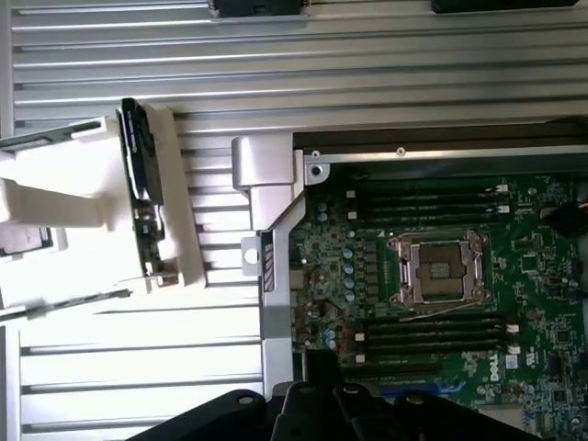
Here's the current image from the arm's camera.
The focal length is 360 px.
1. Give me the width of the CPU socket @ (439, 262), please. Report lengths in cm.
~8.2 cm
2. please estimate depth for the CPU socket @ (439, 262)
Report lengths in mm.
~360 mm
